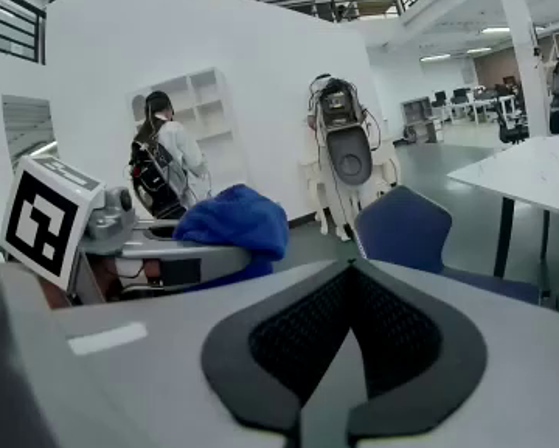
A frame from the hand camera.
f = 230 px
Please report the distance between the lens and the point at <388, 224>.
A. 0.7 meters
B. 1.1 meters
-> A. 0.7 meters
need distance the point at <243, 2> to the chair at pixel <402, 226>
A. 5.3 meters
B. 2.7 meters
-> B. 2.7 meters
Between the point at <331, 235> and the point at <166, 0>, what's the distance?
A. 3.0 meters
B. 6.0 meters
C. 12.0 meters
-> A. 3.0 meters
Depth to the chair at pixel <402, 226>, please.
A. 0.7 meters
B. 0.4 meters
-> A. 0.7 meters
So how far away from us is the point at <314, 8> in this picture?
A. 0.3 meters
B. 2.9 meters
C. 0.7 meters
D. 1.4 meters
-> B. 2.9 meters
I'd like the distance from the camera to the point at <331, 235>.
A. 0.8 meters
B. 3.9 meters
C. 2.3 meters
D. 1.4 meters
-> C. 2.3 meters
